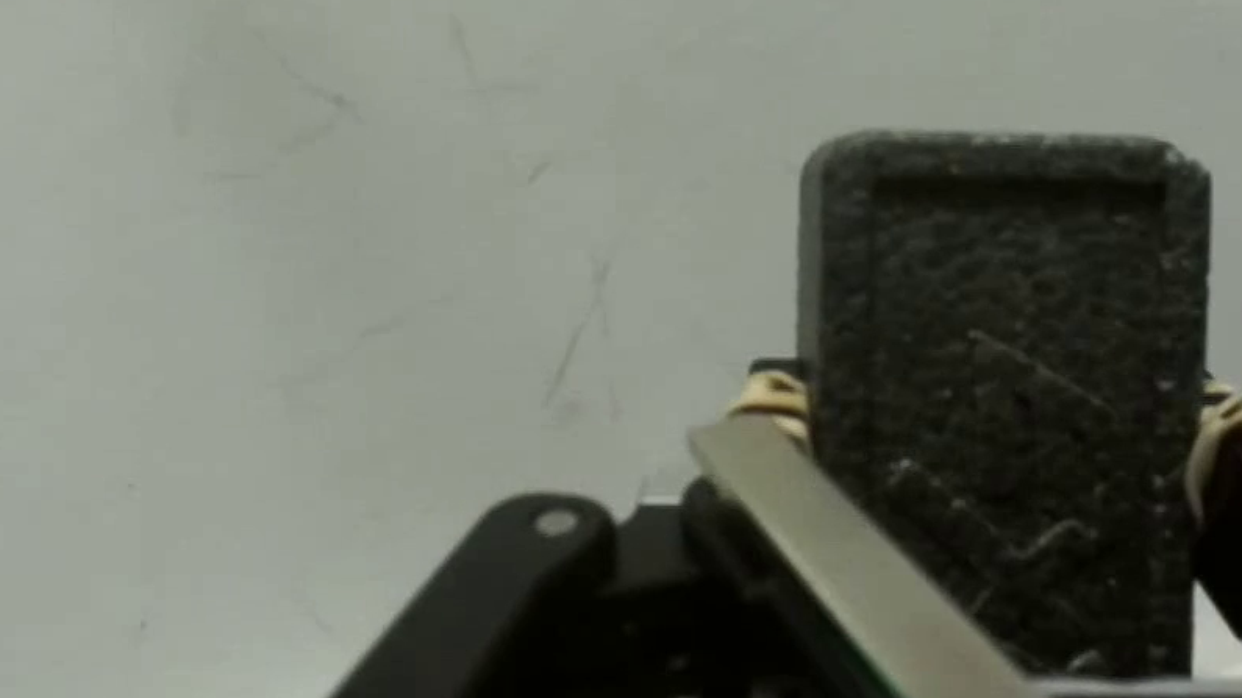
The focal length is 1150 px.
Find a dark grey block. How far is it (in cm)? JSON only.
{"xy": [1005, 252], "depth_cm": 14.1}
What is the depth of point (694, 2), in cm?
24.2
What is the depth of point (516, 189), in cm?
23.7
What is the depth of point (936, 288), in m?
0.140
